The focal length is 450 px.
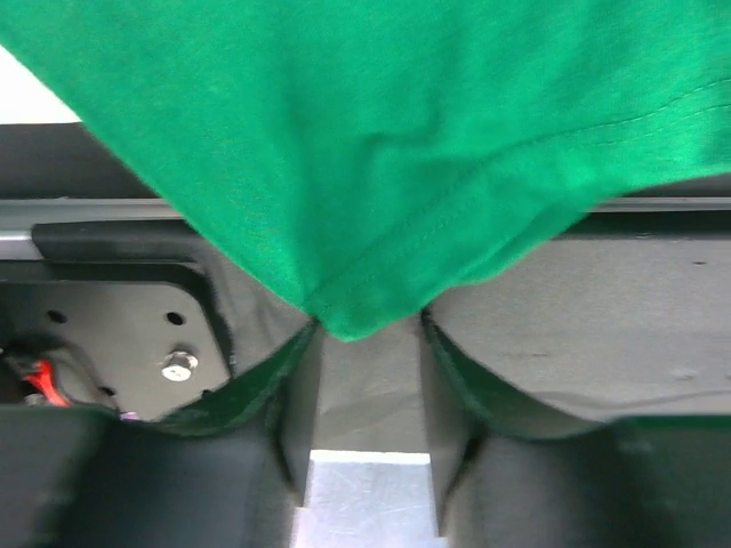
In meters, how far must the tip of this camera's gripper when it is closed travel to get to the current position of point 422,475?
0.108

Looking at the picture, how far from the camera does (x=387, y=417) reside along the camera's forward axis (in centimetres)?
18.1

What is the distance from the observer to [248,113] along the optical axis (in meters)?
0.105

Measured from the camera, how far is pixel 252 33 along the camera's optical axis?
95 mm

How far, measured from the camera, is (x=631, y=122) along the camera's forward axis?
0.336 feet

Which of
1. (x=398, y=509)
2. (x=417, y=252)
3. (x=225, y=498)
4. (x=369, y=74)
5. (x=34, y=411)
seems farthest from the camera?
(x=398, y=509)

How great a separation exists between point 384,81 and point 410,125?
11 mm

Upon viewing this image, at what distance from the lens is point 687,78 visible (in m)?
0.096

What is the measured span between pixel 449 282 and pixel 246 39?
7.7 centimetres

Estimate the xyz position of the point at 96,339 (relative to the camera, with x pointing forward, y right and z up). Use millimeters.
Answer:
(149, -93, -21)

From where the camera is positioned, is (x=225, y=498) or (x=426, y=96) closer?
(x=225, y=498)

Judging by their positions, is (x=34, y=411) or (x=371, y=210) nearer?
(x=34, y=411)

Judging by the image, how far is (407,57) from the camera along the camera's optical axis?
0.313 feet

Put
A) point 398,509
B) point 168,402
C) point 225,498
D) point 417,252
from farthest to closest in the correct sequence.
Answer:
1. point 398,509
2. point 168,402
3. point 417,252
4. point 225,498

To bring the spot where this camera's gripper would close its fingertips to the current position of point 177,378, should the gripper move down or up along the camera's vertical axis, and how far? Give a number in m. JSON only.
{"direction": "down", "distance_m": 0.018}

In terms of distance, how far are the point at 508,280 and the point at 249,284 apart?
0.264 feet

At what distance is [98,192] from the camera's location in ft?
0.418

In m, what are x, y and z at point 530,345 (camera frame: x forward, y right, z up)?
(0.152, 0.054, -0.024)

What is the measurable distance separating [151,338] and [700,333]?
18.0cm

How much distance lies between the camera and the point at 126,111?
109mm

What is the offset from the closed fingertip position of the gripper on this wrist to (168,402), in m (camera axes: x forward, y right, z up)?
(0.020, -0.076, -0.030)

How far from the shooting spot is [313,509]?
248 mm

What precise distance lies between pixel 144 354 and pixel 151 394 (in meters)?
0.023

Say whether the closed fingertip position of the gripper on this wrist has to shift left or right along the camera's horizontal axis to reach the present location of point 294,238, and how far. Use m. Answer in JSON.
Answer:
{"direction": "left", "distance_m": 0.020}

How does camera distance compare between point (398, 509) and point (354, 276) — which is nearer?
point (354, 276)

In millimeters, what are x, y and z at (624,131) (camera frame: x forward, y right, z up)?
(103, 59, 33)
